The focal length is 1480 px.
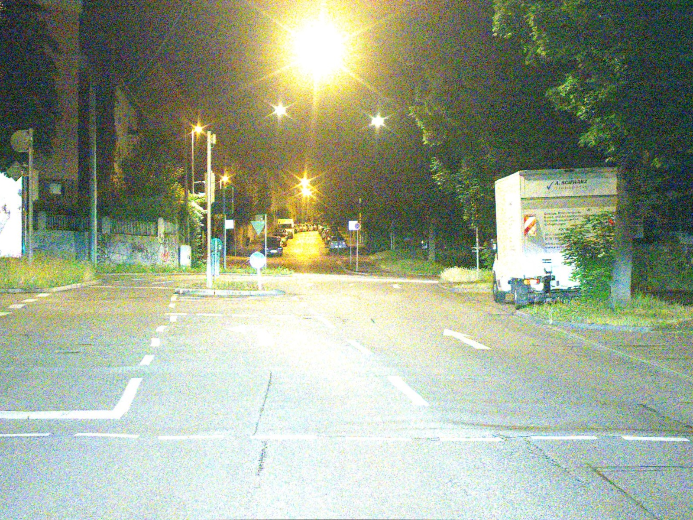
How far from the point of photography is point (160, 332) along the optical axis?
2338 cm

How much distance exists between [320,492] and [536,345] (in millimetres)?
13692

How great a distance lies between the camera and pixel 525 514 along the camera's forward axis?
27.8ft

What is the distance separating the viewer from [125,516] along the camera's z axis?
821 centimetres

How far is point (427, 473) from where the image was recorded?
9743mm

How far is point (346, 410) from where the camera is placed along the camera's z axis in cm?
1358

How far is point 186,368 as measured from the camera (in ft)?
56.8

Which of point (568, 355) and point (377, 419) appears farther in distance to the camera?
point (568, 355)

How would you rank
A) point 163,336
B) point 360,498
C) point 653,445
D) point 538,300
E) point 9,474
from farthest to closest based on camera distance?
point 538,300 > point 163,336 > point 653,445 > point 9,474 > point 360,498

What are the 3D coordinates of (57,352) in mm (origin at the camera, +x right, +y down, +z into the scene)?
(-3800, 1202, 19476)

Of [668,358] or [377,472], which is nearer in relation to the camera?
[377,472]

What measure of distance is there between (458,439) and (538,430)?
1021 millimetres

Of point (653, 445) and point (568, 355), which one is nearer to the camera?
point (653, 445)

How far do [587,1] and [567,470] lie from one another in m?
16.7

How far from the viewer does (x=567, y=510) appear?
337 inches

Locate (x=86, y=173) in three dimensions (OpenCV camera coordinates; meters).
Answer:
(-12.80, -4.21, 72.83)

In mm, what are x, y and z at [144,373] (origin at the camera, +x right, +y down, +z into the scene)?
(-2284, 1282, 16786)

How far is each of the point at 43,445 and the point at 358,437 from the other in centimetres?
245

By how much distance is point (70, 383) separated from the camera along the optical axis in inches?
618

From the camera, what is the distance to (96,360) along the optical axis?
60.4ft

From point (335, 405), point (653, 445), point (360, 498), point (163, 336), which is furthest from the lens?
point (163, 336)

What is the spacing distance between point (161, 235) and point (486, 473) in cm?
6317

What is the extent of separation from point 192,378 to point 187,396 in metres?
1.77
